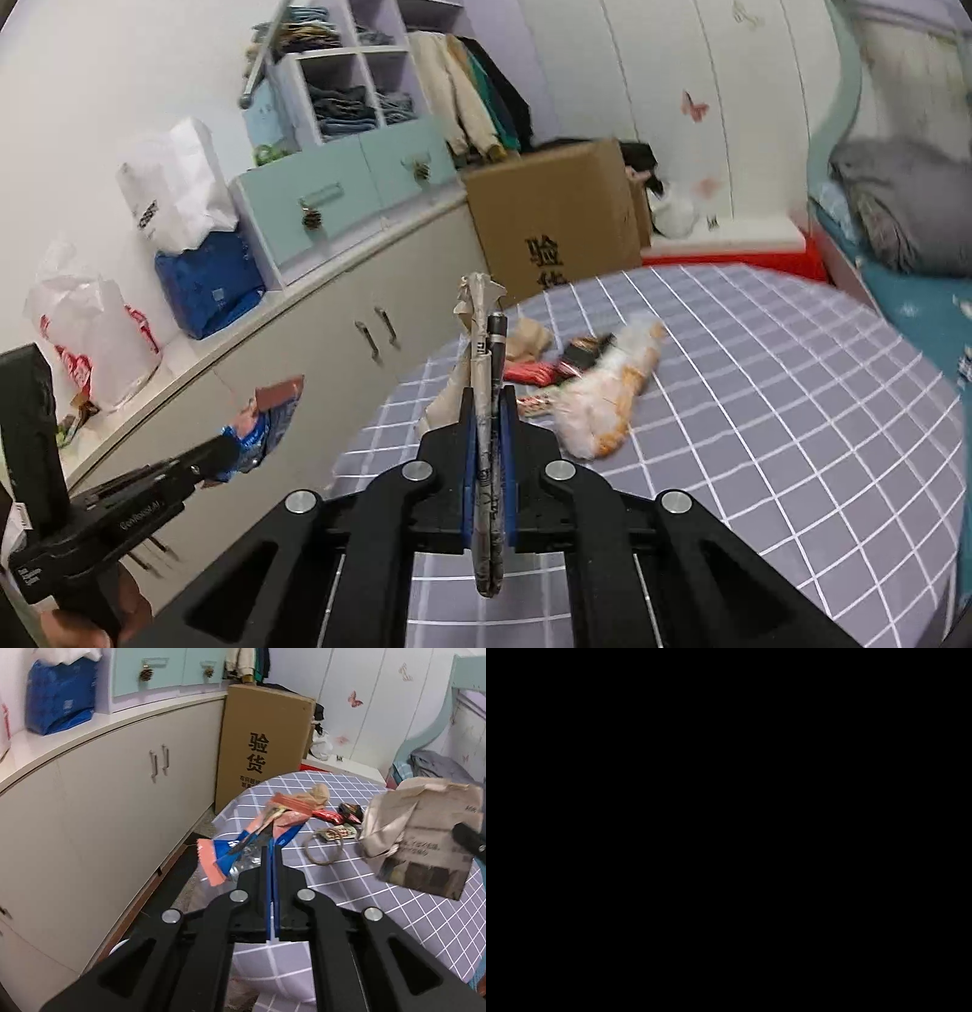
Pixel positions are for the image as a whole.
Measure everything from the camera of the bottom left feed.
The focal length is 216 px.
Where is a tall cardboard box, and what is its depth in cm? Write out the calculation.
Pixel: (266, 746)
Endpoints: (219, 747), (302, 758)
Size in pixels = √((302 - 219)² + (758 - 747)²) = 84 px
Real size ≈ 45.9 cm
Depth = focal length × real size / size in pixels = 216 × 45.9 / 84 = 118.0 cm
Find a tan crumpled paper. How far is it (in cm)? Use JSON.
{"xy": [318, 793], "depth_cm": 39.1}
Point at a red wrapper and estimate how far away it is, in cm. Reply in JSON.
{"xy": [325, 813], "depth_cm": 36.9}
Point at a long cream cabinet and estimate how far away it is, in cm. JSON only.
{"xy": [108, 791], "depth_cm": 49.7}
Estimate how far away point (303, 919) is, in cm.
6.8
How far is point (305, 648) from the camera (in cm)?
134.5
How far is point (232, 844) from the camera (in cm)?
14.3
